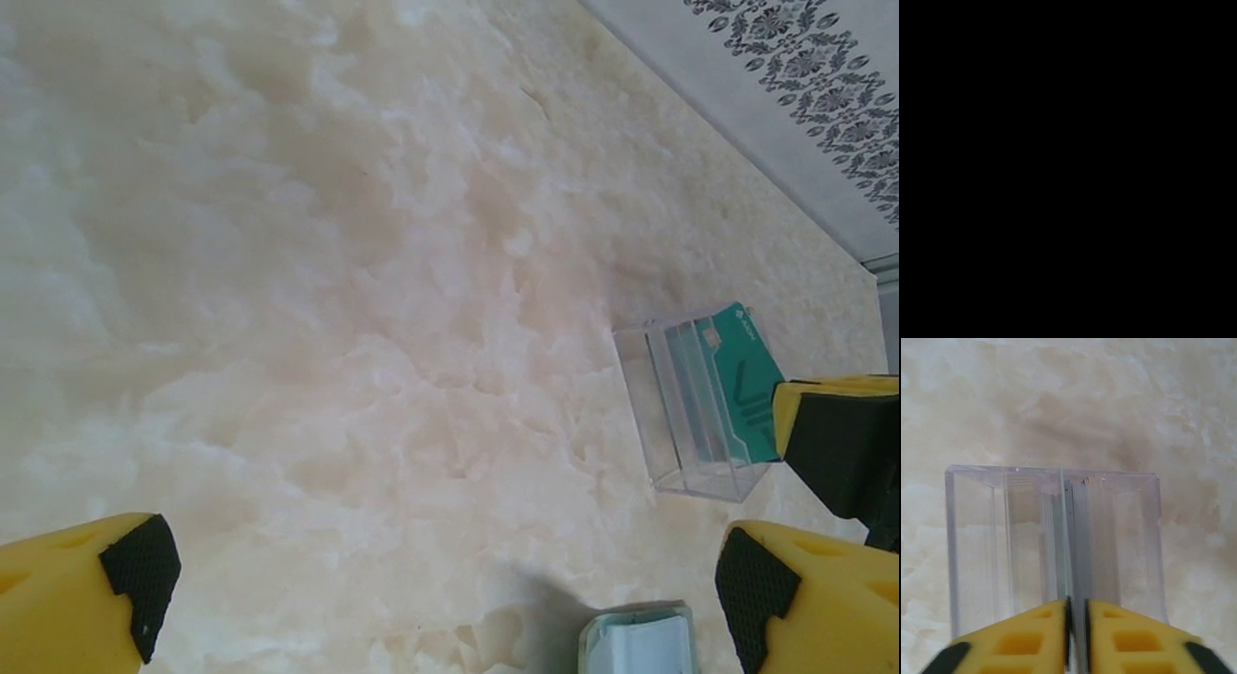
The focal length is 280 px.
How much distance separates the camera from pixel x=1005, y=532? Give it in cm.
~16.6 centimetres
How much distance separates the camera from pixel x=933, y=553? Give it in cm.
~15.6 centimetres
How much distance separates the camera from pixel x=1205, y=620? Give it in cm.
~19.4 centimetres
